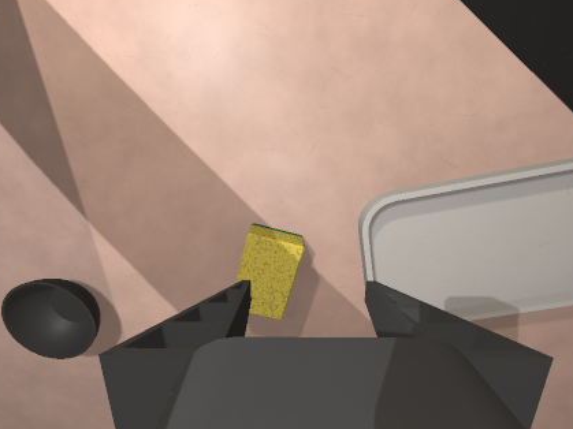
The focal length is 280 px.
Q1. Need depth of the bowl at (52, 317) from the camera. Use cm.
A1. The depth is 36.1cm.

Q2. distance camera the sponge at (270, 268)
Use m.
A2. The camera is 0.306m from the sponge at (270, 268).

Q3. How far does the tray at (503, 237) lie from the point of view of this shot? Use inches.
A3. The camera is 13.0in from the tray at (503, 237).

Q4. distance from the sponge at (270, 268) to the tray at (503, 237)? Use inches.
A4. The distance is about 11.1in.

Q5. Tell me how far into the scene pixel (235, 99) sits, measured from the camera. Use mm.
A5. Somewhere near 293mm.

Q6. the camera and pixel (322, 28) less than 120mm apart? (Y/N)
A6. N.

